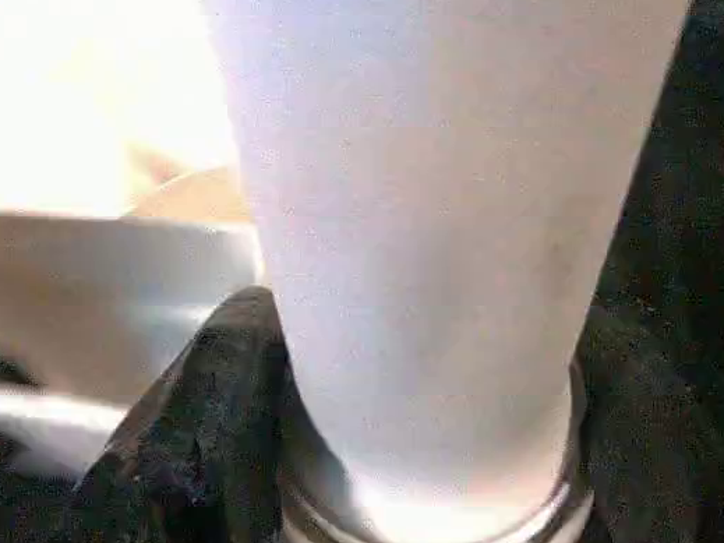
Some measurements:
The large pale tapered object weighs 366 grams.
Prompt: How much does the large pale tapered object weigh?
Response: It weighs 366 grams.

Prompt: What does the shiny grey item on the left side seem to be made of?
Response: Metal, by the look of it

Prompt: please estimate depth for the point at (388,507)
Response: 8.1 cm, roughly.

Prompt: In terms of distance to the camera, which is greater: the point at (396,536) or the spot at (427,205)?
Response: The more distant is the point at (396,536).

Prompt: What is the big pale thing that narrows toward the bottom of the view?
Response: A pale, tapered, cup-like object

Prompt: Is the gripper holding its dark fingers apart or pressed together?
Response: The dark fingers are apart, one on each side of the pale object.

